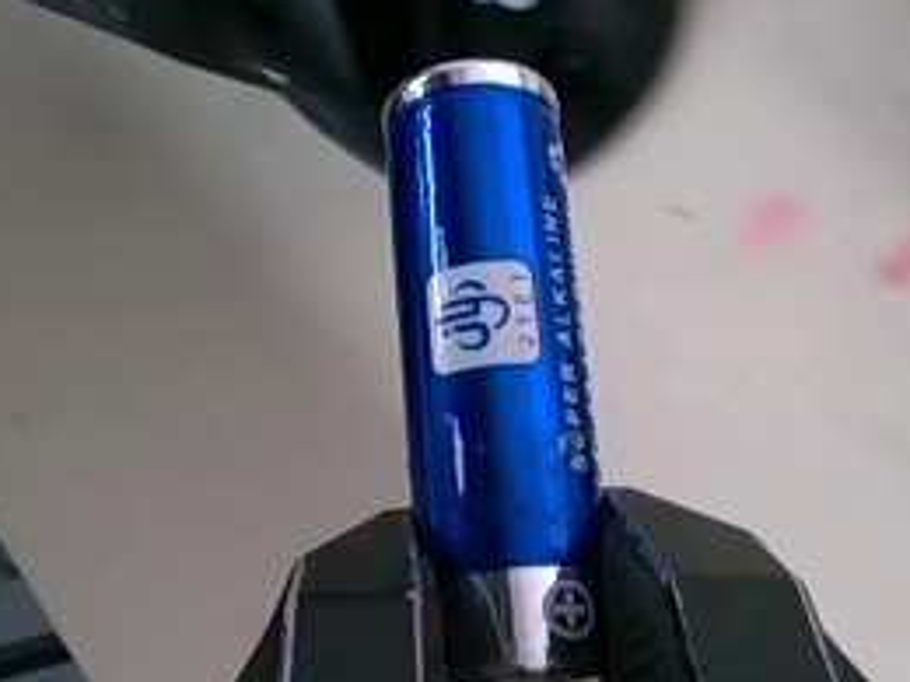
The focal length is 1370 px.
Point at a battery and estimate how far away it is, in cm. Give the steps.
Pixel: (502, 449)
Endpoints: (406, 395), (587, 377)
Span in the image = sqrt((587 - 406)**2 + (395 - 377)**2) = 182 px
Actual span ~ 1.3 cm
Depth = focal length * actual span / span in the image = 1370 * 1.3 / 182 = 9.8 cm
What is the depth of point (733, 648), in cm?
7.4
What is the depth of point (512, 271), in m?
0.10
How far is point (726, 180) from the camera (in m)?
0.18
